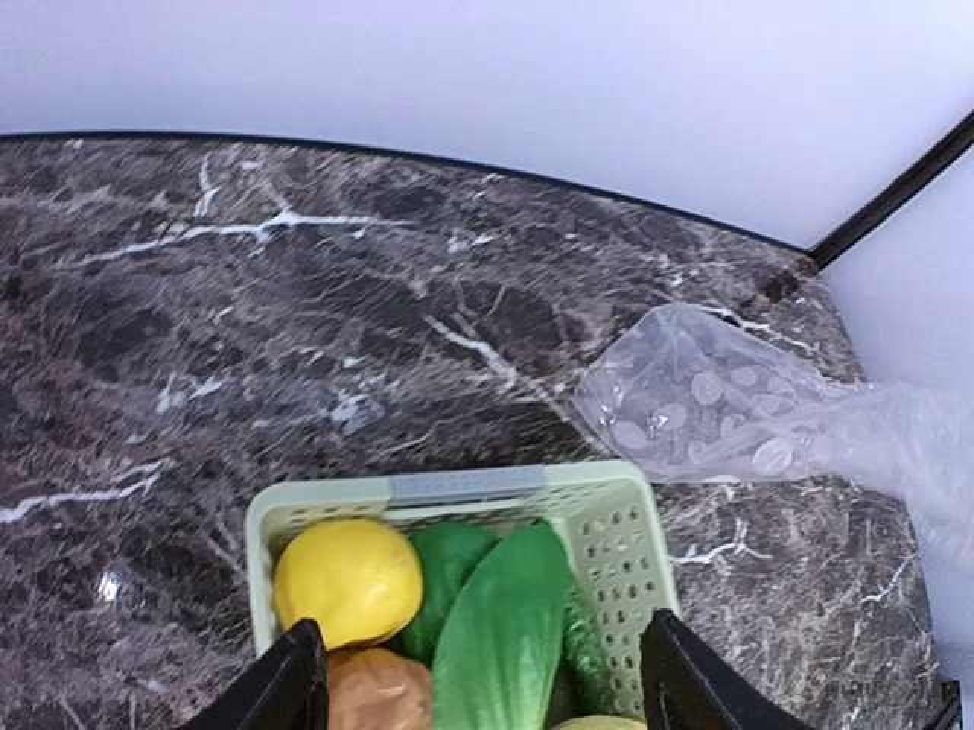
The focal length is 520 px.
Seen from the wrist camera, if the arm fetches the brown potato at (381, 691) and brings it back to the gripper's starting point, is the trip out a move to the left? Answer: yes
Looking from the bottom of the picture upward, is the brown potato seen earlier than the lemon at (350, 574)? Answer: yes
